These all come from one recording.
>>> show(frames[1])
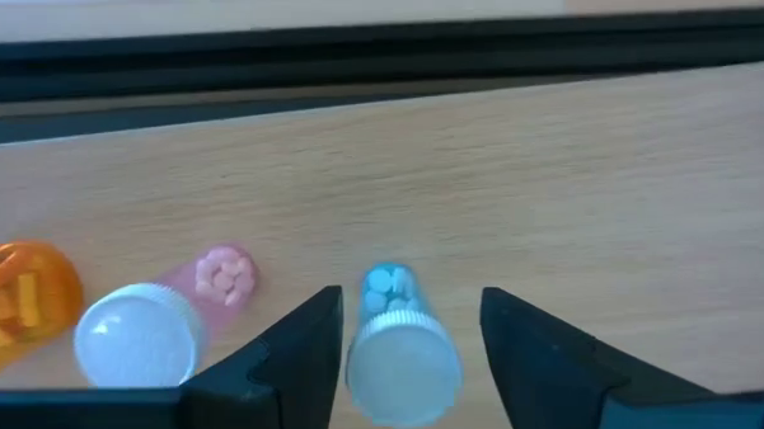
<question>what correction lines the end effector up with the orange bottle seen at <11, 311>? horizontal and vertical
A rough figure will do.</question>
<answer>0.13 m left, 0.02 m down</answer>
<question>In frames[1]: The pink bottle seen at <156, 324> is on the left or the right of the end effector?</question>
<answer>Left</answer>
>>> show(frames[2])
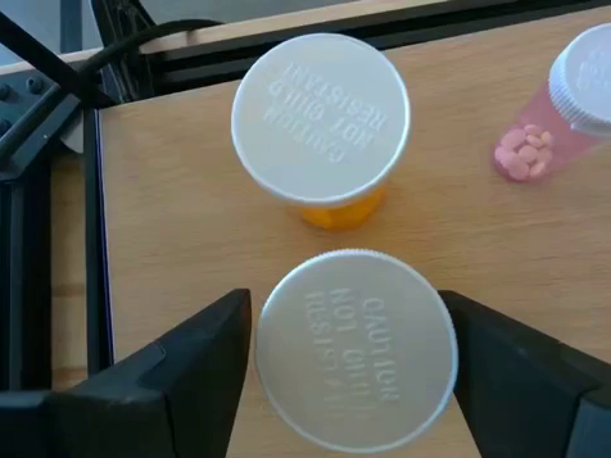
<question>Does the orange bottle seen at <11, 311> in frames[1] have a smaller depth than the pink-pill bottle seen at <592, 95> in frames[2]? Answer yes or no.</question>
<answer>No</answer>
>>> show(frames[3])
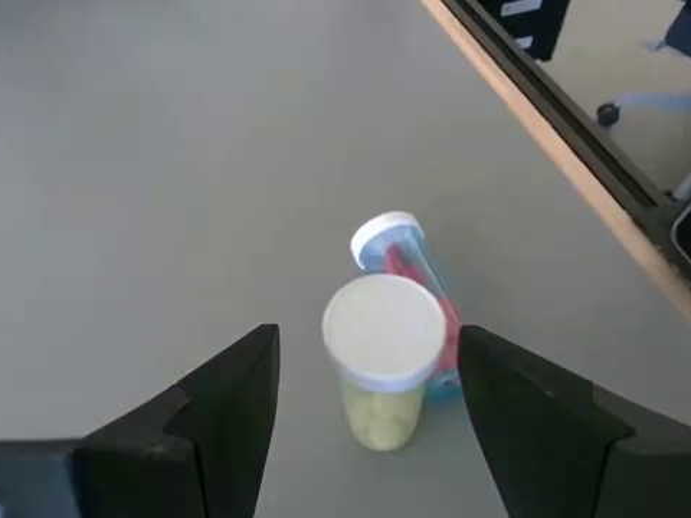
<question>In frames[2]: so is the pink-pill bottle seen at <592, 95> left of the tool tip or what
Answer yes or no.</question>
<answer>No</answer>
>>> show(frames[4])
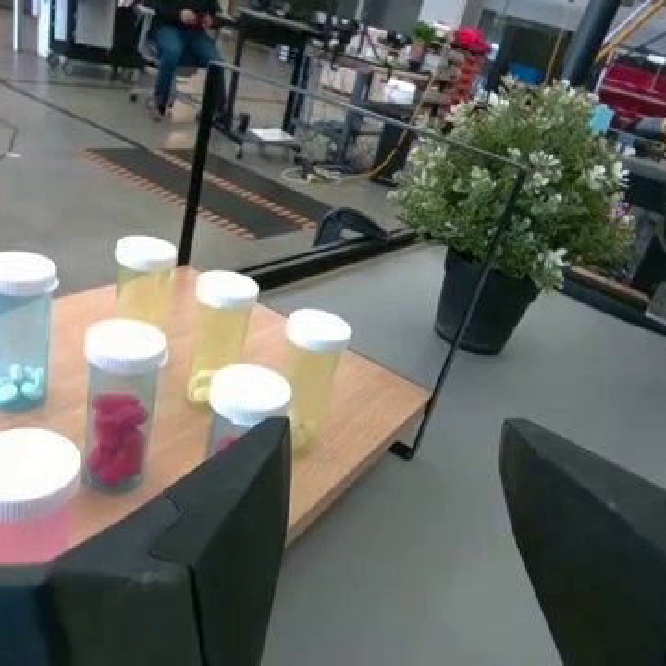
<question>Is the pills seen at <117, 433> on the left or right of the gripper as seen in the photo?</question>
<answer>Left</answer>
